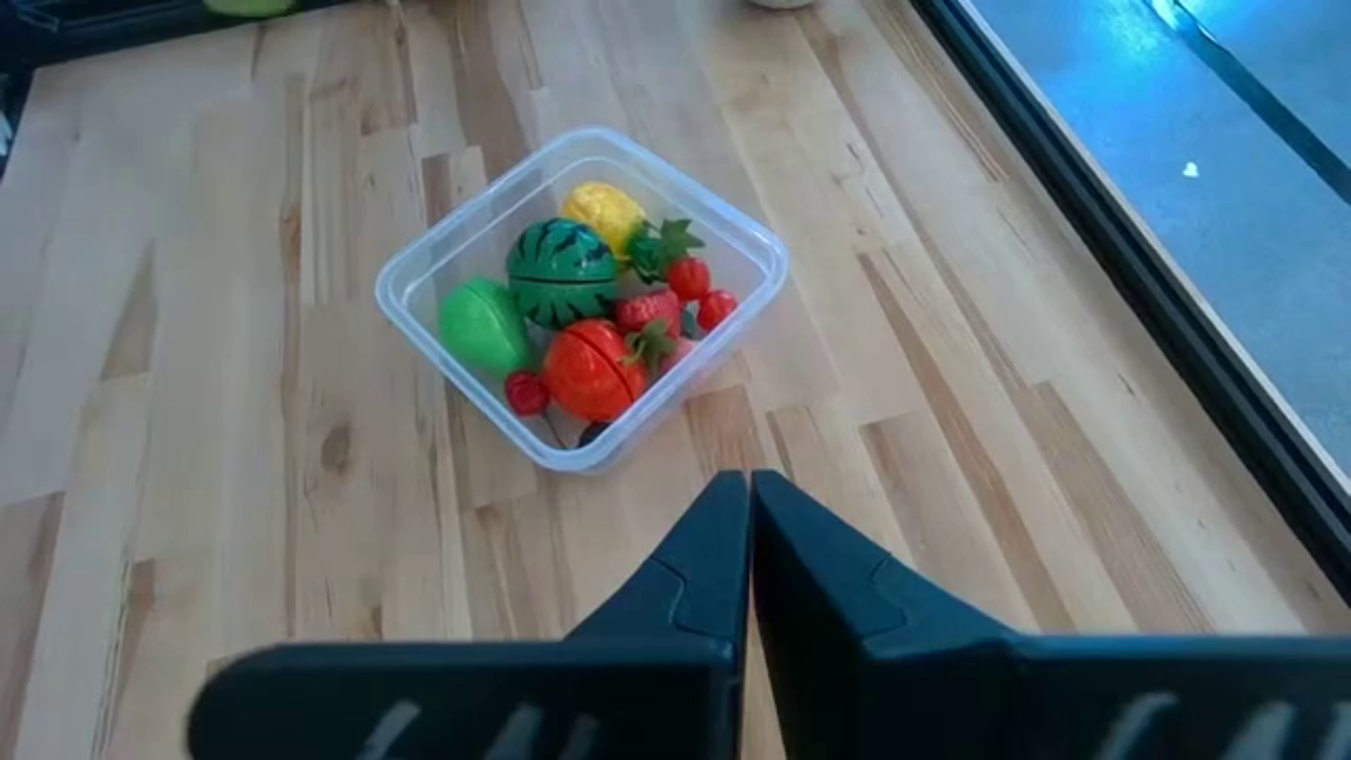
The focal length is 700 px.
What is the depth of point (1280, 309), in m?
1.318
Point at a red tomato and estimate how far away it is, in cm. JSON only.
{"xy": [720, 302], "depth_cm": 38.6}
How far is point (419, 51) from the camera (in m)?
0.550
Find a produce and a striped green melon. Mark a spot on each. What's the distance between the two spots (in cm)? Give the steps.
Produce: at (480, 326), depth ≈ 37.4 cm
Striped green melon: at (560, 262), depth ≈ 36.5 cm
Offset across the image ≈ 5.6 cm
Depth offset = 37.4 − 36.5 = 0.9 cm
Distance = √(offset across the image² + depth offset²) = √(5.6² + 0.9²) = 5.7 cm
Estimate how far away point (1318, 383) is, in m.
1.243
